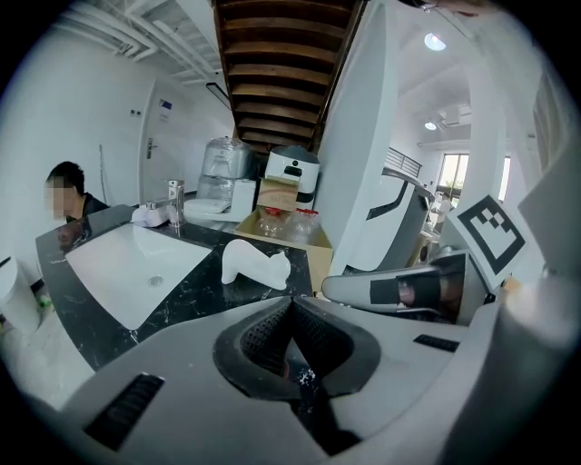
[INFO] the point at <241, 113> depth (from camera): 161 cm.
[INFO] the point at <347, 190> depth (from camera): 78 cm.
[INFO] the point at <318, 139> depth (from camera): 211 cm.
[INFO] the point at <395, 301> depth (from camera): 8 cm.
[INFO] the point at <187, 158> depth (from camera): 229 cm.
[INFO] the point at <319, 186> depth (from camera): 165 cm.
